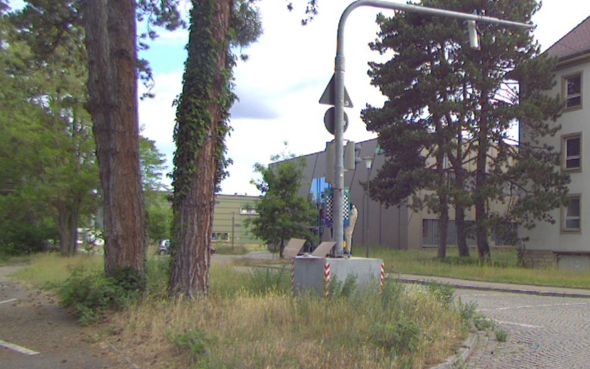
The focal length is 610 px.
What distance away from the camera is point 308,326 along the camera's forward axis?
27.2 feet

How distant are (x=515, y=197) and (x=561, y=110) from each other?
25.4ft

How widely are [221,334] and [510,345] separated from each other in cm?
402

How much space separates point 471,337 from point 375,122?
28175 millimetres

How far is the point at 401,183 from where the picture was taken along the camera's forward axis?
3299cm

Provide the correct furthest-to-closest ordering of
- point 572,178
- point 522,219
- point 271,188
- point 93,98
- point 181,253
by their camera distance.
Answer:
point 271,188 → point 572,178 → point 522,219 → point 93,98 → point 181,253

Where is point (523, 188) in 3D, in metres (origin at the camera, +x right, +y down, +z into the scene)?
(12.39, 0.15, 31.97)

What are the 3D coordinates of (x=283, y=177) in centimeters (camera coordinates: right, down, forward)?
(-65, -43, 4127)

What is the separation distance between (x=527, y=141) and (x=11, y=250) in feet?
106

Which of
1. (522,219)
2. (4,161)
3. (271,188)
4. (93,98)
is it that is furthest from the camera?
(271,188)

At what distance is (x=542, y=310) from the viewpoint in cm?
1216

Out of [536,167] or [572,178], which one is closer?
[536,167]

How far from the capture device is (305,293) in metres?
9.56

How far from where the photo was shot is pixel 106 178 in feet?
36.6

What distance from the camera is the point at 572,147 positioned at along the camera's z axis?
126 ft

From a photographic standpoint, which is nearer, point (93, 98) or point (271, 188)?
point (93, 98)

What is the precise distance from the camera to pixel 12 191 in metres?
41.6

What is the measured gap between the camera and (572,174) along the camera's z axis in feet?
113

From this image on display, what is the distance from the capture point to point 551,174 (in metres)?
32.1

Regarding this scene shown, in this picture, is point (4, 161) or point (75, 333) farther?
point (4, 161)

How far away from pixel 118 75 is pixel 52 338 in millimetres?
4492

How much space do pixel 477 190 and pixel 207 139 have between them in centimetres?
2279

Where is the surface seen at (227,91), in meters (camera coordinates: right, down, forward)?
(-1.15, -1.56, 11.17)
